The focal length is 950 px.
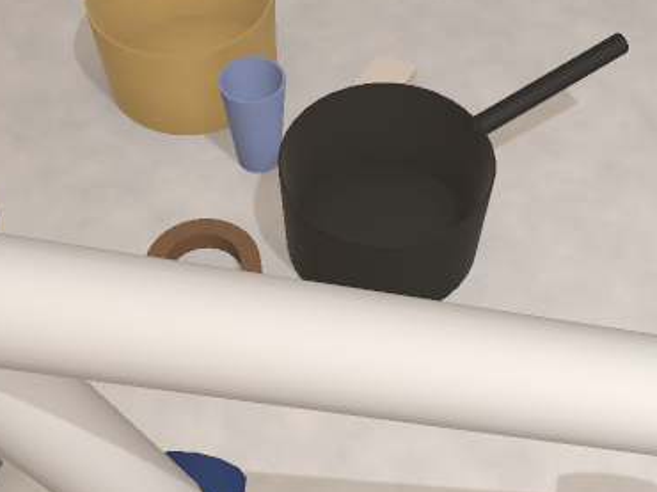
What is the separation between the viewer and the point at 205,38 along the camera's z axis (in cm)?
114.9

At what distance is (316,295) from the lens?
1.302 feet

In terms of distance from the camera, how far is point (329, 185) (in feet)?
3.322

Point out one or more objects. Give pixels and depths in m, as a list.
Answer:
- pot [171,16]: 1.167 m
- cup [254,118]: 0.951 m

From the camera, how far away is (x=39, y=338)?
14.61 inches

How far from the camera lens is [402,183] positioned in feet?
3.324

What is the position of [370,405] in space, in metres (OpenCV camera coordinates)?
(0.018, 0.067, 0.398)

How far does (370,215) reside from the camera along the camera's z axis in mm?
988

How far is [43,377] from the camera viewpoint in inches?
17.16

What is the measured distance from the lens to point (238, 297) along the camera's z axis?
387 mm

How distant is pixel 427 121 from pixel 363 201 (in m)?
0.105

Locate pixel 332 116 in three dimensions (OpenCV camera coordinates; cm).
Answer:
(0.4, -12.8, 95.7)
